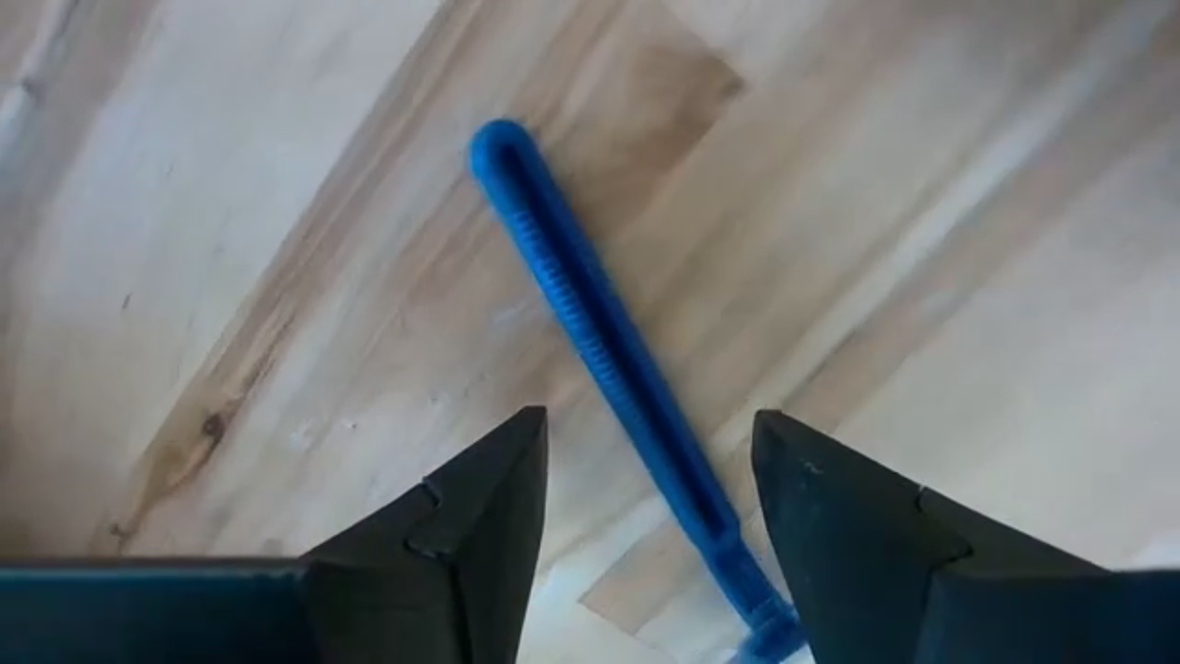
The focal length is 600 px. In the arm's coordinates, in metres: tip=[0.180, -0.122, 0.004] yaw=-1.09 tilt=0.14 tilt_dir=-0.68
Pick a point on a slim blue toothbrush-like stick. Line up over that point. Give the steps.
Slim blue toothbrush-like stick: at (600, 369)
Where the gripper would land: (638, 419)
Error right in the image ≈ -0.008 m
Error up in the image ≈ 0.011 m
Image right, in the arm's axes = (cos(yaw), sin(yaw)) = (cos(-1.09), sin(-1.09)) = (0.462, -0.887)
Image up, in the arm's axes = (-sin(yaw), cos(yaw)) = (0.887, 0.462)
Move = error right × image right + error up × image up = -0.008 × (0.462, -0.887) + 0.011 × (0.887, 0.462) = (0.006, 0.012) m
Goal = tip + move = (0.180, -0.122) + (0.006, 0.012) = (0.186, -0.110) m
Distance to move = √(0.006² + 0.012²) = 0.013 m
Lined up before the move (within 0.02 m)? 0.013 < 0.02, so yes
